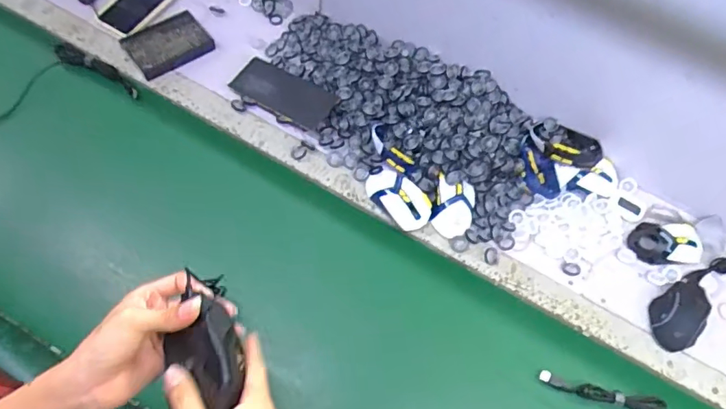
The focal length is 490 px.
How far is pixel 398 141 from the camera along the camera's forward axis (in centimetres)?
79.7

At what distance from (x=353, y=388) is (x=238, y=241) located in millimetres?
288

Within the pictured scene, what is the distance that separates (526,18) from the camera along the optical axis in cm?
73.9

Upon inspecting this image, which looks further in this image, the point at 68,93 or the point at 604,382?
the point at 68,93

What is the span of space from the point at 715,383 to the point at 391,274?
503 millimetres

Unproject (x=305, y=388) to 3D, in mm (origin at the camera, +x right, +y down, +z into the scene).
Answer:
(-84, 268, 717)

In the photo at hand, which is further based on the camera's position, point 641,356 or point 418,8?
point 418,8

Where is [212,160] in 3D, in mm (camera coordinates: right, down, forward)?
(-246, -71, 805)

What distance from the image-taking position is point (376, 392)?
0.71m

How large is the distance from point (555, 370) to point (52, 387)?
61.8 cm

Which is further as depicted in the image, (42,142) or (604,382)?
(42,142)

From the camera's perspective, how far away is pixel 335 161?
81.1cm

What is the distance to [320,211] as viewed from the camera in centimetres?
78.3

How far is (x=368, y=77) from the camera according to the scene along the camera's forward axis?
0.84 m

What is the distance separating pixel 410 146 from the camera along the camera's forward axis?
2.609 ft

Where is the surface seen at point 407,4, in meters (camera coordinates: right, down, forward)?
(0.075, -0.333, 0.821)

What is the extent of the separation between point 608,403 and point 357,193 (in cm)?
47.5

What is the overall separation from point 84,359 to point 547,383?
0.59m

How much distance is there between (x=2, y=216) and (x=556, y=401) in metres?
0.86

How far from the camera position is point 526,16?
0.74 metres

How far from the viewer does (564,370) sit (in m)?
0.71
